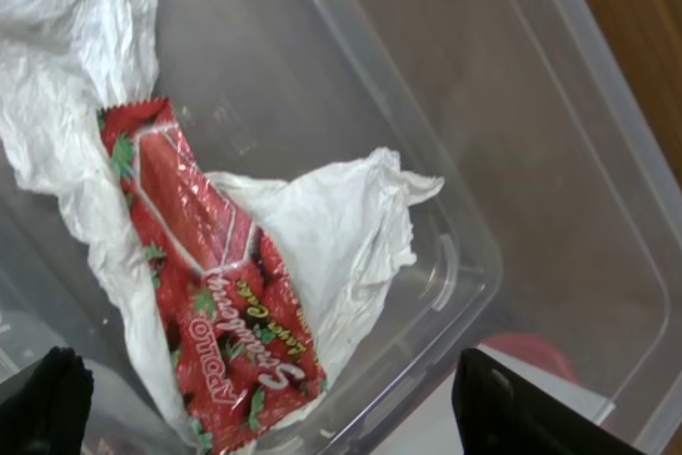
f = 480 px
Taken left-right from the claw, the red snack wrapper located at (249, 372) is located 0.7 centimeters left.
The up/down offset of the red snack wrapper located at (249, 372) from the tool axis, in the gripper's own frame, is 6.3 centimeters down.
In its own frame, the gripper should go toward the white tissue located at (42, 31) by 7.9 centimeters left and 5.3 centimeters up.
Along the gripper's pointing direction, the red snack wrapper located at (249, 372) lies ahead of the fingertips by 6.3 centimeters.
